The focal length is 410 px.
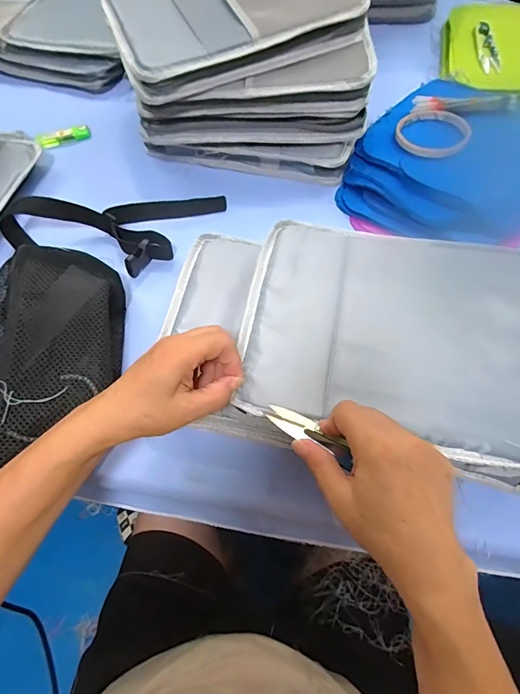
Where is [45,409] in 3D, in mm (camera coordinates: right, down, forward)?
(-189, 55, 360)

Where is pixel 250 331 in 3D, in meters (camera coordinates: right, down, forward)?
(-0.009, -0.014, 0.379)

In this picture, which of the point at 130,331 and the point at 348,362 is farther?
the point at 130,331

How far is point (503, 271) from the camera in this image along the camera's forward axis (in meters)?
0.40

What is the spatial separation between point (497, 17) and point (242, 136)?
49.3 cm

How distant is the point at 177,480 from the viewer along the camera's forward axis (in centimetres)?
39.2

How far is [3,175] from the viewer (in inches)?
20.44

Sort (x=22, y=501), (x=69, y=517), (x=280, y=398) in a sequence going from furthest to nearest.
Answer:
(x=69, y=517) → (x=280, y=398) → (x=22, y=501)

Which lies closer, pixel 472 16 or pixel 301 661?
pixel 301 661

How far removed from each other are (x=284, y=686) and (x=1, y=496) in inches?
11.58

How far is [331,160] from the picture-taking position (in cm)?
51.7

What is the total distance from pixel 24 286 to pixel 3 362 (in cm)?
7.6

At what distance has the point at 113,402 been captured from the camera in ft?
0.96

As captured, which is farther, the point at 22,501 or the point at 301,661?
the point at 301,661

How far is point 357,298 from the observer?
395 mm

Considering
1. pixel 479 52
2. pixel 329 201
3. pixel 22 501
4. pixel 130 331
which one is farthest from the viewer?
pixel 479 52

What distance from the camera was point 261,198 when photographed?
538 millimetres

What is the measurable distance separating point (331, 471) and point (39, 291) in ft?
1.04

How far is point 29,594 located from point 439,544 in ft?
3.49

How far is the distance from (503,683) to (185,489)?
27.3cm

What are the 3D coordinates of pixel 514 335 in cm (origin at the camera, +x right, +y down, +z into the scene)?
(23.2, -1.1, 37.0)

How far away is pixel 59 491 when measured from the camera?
293 millimetres

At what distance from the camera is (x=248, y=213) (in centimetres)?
53.1
